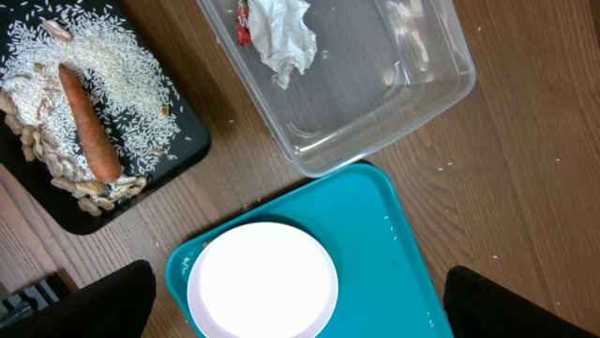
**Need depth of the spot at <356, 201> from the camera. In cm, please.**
39 centimeters

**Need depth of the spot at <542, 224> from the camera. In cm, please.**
44 centimeters

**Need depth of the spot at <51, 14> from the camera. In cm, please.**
30 centimeters

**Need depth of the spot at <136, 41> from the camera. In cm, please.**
32 centimeters

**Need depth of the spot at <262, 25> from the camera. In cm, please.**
29 centimeters

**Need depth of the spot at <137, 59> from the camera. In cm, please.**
32 centimeters

